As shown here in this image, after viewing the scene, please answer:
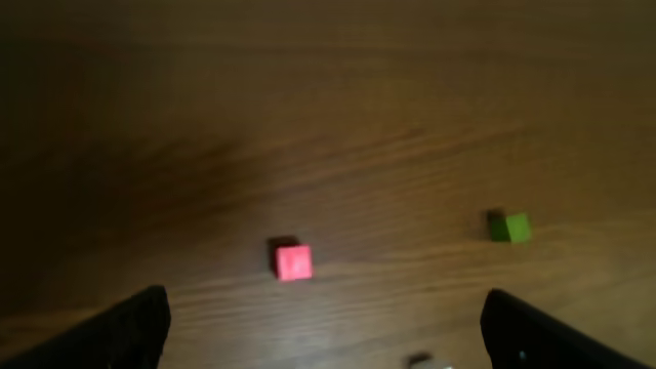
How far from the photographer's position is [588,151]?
1.355ft

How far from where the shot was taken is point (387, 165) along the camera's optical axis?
0.338 metres

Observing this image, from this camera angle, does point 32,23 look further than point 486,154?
No

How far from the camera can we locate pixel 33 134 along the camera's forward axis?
10.35 inches

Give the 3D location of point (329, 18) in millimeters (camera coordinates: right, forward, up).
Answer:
(10, 356, 179)

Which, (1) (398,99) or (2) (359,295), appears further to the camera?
(1) (398,99)

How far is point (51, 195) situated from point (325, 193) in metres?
0.223

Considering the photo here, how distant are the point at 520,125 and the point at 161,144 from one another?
15.44 inches

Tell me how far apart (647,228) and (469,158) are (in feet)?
0.854

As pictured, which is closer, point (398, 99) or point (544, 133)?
point (398, 99)

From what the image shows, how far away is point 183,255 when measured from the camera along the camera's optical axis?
273mm

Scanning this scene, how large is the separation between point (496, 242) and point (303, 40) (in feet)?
0.962

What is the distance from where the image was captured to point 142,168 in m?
0.278

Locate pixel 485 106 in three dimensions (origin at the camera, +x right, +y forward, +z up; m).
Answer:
(0.193, 0.387, 0.093)

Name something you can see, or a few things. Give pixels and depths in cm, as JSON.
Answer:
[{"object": "table", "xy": [411, 122], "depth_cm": 35.6}]

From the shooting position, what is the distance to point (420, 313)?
313mm

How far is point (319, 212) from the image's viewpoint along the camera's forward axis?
0.310 meters

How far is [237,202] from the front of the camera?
0.293 m
